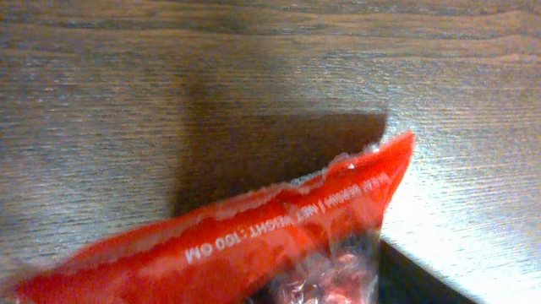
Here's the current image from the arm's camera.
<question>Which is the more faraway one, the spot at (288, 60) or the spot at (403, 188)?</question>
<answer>The spot at (403, 188)</answer>
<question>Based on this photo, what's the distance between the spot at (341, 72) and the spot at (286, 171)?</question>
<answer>39 mm</answer>
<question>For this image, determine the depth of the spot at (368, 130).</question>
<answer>103 mm</answer>
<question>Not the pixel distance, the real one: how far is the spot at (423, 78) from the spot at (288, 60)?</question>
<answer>53 mm</answer>
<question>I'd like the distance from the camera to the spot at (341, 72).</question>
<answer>91 mm</answer>
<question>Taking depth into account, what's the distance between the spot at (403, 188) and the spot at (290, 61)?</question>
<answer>76 mm</answer>
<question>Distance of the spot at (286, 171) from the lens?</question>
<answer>101 mm</answer>
